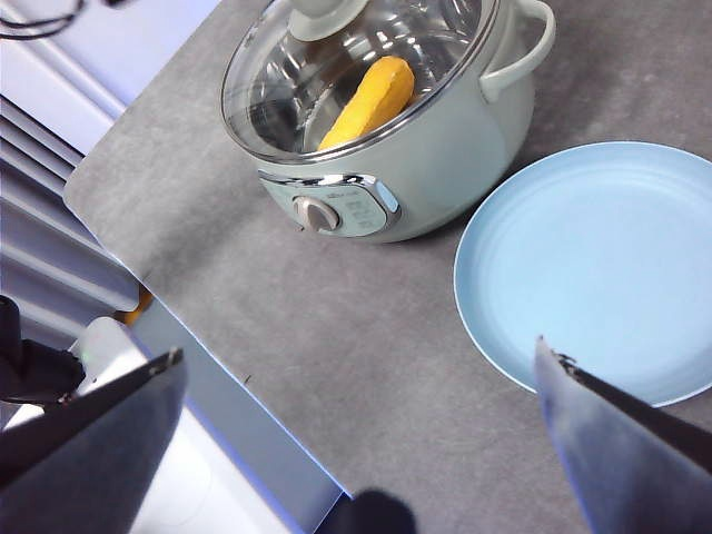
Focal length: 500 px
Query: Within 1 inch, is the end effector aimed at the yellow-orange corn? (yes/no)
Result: no
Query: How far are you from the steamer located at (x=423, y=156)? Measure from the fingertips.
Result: roughly 10 inches
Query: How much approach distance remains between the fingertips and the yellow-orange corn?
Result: roughly 13 inches
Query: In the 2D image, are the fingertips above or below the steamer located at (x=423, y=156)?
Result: below
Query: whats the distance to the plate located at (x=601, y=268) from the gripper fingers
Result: roughly 11 inches
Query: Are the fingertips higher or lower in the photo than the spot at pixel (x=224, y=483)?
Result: higher
